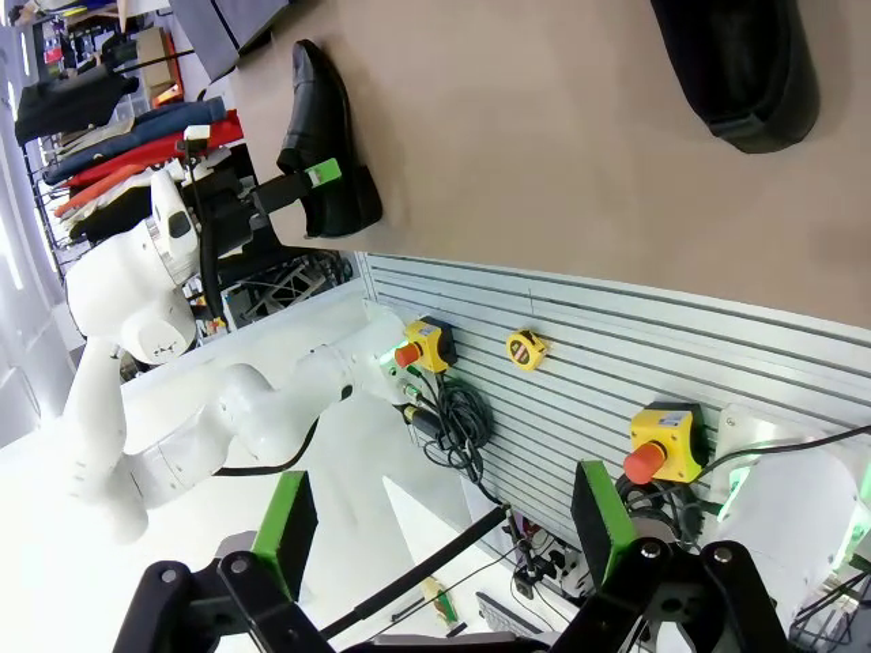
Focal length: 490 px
real distance the yellow tape measure @ x=527, y=350 to the black shoe @ x=343, y=207: 33 centimeters
more distant of the yellow tape measure / the black shoe @ x=343, y=207: the yellow tape measure
the yellow tape measure width estimate: 6 centimeters
